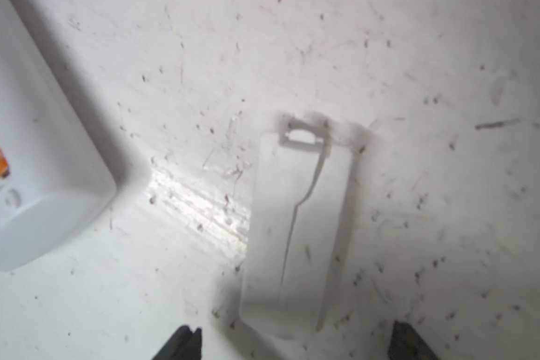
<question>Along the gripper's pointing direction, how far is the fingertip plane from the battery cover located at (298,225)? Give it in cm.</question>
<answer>1.7 cm</answer>
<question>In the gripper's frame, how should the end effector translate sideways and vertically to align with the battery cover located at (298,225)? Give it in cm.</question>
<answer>0.3 cm to the right; 2.7 cm up</answer>
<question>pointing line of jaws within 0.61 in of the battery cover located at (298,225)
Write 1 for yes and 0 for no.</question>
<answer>0</answer>
